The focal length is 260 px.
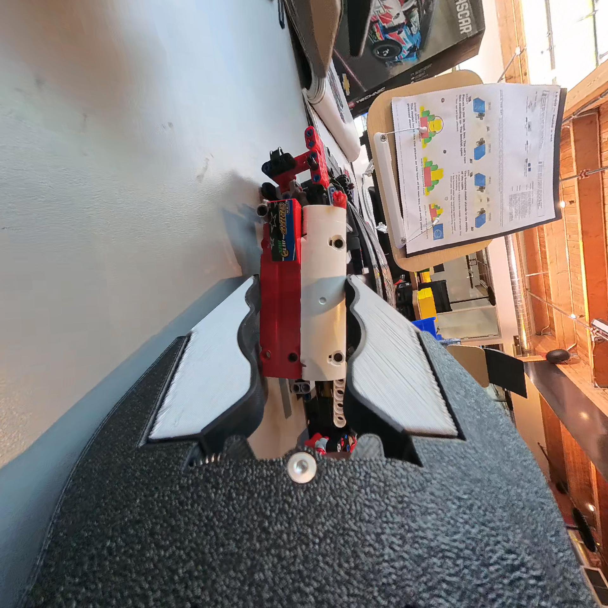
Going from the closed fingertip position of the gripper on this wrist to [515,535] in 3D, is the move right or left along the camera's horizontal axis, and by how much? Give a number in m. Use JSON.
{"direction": "right", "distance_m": 0.038}

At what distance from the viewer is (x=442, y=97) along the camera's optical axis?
0.473 meters

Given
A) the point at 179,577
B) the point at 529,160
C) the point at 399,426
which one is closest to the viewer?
the point at 179,577

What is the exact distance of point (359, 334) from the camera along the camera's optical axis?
98mm

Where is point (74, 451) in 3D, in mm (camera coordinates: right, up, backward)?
(-65, -42, -72)

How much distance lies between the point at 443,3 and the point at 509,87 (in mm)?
195

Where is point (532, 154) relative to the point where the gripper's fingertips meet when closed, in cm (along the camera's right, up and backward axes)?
(50.1, 31.4, -40.7)

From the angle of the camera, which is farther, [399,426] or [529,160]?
[529,160]

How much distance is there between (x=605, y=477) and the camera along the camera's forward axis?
11.074 feet

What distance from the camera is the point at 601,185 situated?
12.885ft

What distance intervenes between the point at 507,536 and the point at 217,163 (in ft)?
0.604

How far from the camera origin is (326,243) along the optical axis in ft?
0.457

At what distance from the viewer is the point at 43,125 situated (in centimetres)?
7.8

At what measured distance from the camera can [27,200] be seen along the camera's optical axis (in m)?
0.072

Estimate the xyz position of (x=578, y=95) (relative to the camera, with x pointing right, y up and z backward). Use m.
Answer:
(3.464, 2.639, -3.224)

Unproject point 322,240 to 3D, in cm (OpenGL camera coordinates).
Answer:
(1.0, 3.5, -13.9)

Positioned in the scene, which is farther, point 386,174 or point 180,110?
point 386,174

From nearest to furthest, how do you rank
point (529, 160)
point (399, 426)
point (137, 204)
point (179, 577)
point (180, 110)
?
point (179, 577)
point (399, 426)
point (137, 204)
point (180, 110)
point (529, 160)

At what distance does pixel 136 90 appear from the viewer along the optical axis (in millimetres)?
110

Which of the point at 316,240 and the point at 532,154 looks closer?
the point at 316,240

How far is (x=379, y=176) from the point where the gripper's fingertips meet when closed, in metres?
0.440

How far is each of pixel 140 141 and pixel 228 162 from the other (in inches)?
2.38

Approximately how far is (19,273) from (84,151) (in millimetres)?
48

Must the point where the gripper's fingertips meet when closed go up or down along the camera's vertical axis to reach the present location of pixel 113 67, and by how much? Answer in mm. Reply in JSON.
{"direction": "up", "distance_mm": 81}

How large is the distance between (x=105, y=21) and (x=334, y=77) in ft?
1.505

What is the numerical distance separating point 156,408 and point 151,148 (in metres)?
0.109

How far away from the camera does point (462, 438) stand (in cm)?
6.1
